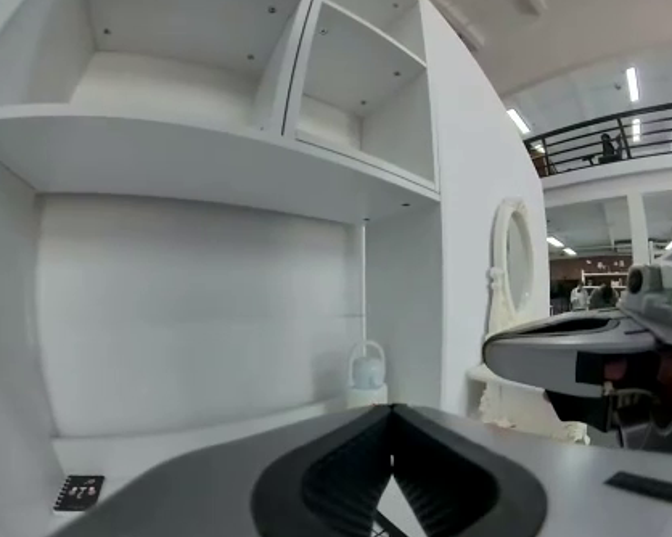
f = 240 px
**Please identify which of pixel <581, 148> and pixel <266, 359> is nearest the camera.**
pixel <266, 359>

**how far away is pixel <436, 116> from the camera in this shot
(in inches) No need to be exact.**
17

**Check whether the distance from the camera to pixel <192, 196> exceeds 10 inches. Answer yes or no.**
yes

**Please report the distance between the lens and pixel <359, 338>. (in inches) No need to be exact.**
24

